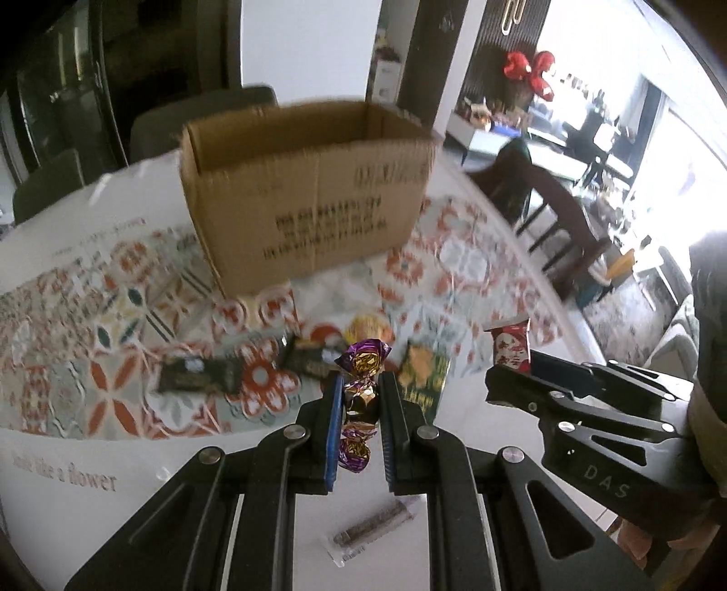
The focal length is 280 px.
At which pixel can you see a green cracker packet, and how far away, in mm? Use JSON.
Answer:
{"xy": [425, 372], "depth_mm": 251}

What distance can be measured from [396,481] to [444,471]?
14mm

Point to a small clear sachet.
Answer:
[373,529]

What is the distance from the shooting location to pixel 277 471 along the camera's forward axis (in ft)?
0.20

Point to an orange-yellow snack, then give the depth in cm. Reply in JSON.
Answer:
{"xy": [368, 325], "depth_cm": 26.7}

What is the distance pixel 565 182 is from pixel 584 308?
7.384 feet

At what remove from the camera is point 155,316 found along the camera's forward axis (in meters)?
0.26

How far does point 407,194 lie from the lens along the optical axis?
26.4 centimetres

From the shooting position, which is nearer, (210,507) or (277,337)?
(210,507)

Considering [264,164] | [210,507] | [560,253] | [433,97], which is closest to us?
[210,507]

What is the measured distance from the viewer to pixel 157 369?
8.86 inches

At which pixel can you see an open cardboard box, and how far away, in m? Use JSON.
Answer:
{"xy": [309, 195], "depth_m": 0.213}

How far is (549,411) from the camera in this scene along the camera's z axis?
102 millimetres

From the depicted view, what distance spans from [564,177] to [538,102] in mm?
984

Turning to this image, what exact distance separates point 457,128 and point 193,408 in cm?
254.9

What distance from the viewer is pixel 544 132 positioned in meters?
2.18

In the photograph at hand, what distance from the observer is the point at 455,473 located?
0.205 feet

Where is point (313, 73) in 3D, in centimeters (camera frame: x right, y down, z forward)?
(-21.2, -107.3, 92.6)

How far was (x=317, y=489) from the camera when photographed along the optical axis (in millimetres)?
66

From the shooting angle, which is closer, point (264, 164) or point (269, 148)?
point (264, 164)

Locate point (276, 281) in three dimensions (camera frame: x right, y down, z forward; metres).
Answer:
(-0.089, -0.030, 0.286)
